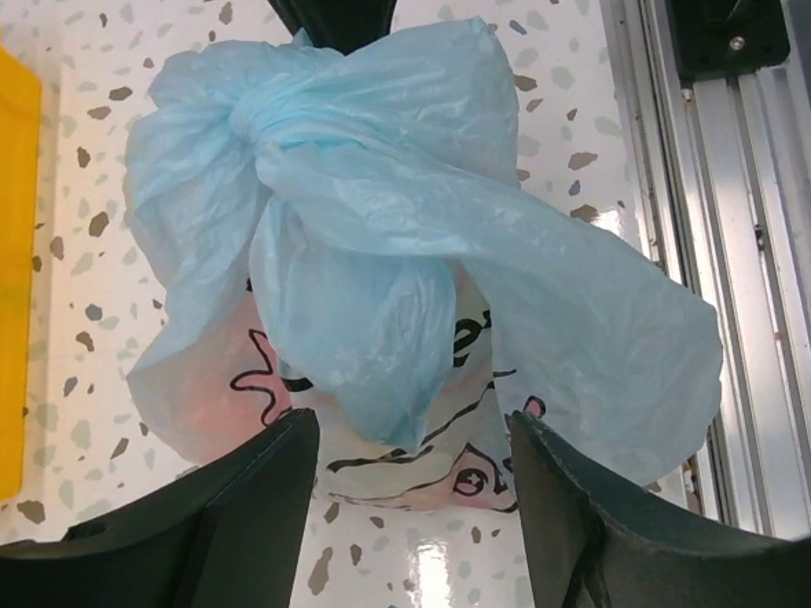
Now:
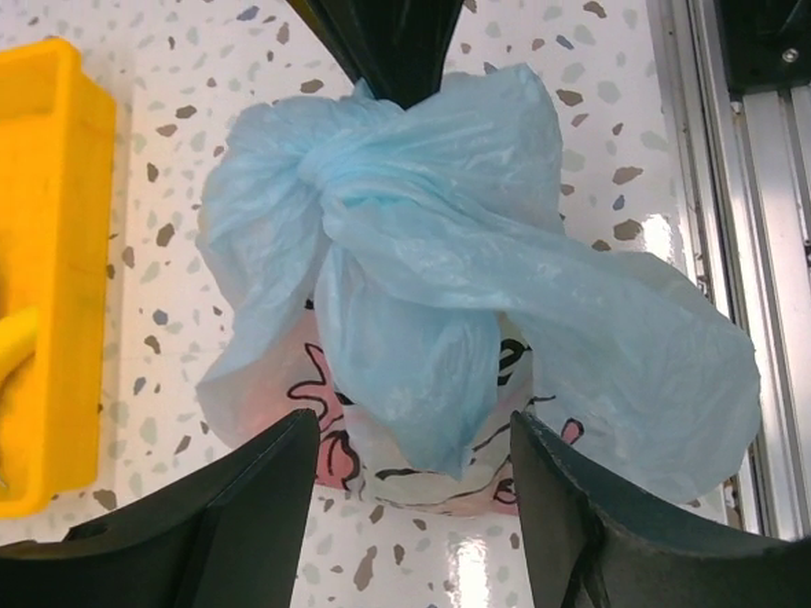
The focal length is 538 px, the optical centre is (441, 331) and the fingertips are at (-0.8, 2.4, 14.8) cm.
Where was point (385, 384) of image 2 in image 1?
[328, 346]
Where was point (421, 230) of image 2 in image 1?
[366, 171]
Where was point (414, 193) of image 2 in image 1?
[359, 135]
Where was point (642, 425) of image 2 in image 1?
[609, 392]
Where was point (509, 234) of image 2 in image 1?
[464, 178]
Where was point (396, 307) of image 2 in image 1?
[340, 262]
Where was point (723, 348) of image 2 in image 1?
[689, 310]
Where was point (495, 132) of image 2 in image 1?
[447, 81]
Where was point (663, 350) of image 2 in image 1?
[629, 308]
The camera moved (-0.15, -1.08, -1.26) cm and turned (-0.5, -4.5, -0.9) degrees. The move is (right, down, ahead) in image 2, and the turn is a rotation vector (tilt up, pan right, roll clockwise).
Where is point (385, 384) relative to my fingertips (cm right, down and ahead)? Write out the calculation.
In image 1: (328, 346)
Lens distortion: small
With the camera's turn undone = (328, 346) rotated by (0.5, 4.5, 0.9) degrees = (371, 340)
Disparity in y = 340 - 384 = -44 px
Pixels from centre = 340 - 331 = 9 px
Depth = (focal length · move down - pixels from centre · move ahead) / disparity = (538 · (-1.08) - 9 · (-1.26)) / (-44) = (-581.04 - (-11.34)) / (-44) = -569.7 / (-44) = 12.9 cm
Right of the camera = (x - centre x) · depth / focal length = (385 - 441) · 12.9 / 538 = -1.3 cm
Down from the camera = (y - centre y) · depth / focal length = (384 - 331) · 12.9 / 538 = 1.3 cm
From the fingertips = (right, down, depth) - fingertips = (-1.3, 1.3, 12.9) - (-0.8, 2.4, 14.8) = (-0.5, -1.1, -1.9) cm
Between the fingers? no
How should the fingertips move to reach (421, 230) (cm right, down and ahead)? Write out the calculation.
In image 1: (366, 171)
Lens distortion: small
With the camera's turn undone = (366, 171) rotated by (0.5, 4.5, 0.9) degrees = (411, 166)
Disparity in y = 166 - 230 = -64 px
Pixels from centre = 166 - 331 = -165 px
Depth = (focal length · move down - pixels from centre · move ahead) / disparity = (538 · (-1.08) - (-165) · (-1.26)) / (-64) = (-581.04 - 207.9) / (-64) = -788.94 / (-64) = 12.3 cm
Right of the camera = (x - centre x) · depth / focal length = (421 - 441) · 12.3 / 538 = -0.5 cm
Down from the camera = (y - centre y) · depth / focal length = (230 - 331) · 12.3 / 538 = -2.3 cm
From the fingertips = (right, down, depth) - fingertips = (-0.5, -2.3, 12.3) - (-0.8, 2.4, 14.8) = (0.3, -4.7, -2.5) cm
Between the fingers? no
